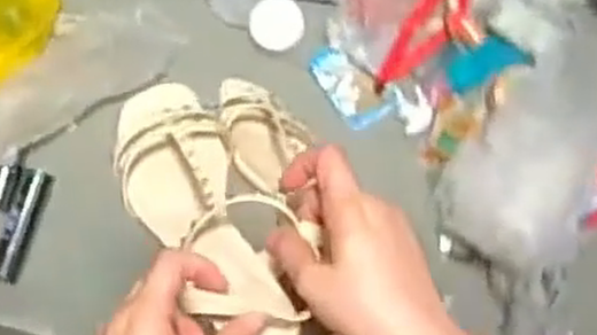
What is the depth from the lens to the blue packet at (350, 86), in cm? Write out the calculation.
Opposite edges: (312, 55), (381, 121)
True span parallel to the image plane ≈ 15.6 cm
Span in the image = √((381 − 312)² + (121 − 55)²) = 95 px
Focal length ≈ 900 px
Distance from the camera = focal length × true span / span in the image = 900 × 15.6 / 95 = 147.8 cm
